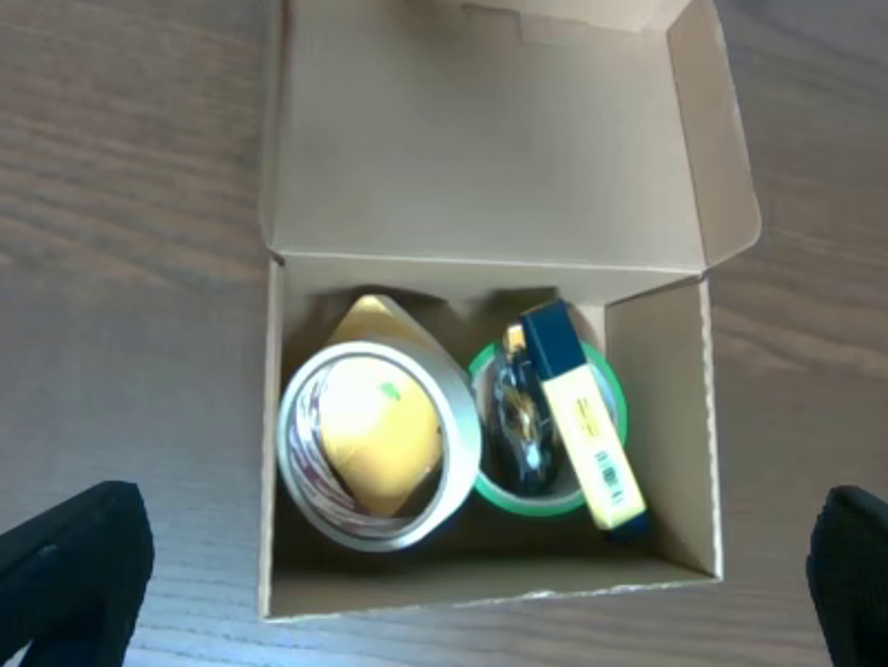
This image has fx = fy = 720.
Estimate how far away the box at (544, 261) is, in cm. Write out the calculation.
Physical size ~ 19.5 cm
Edge pixels: (271, 261), (723, 261)
Size in pixels = 723 - 271 = 452 px
Depth = focal length * physical size / size in pixels = 720 * 19.5 / 452 = 31.1 cm
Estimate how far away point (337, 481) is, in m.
0.289
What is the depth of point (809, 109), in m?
0.487
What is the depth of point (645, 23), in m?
0.352
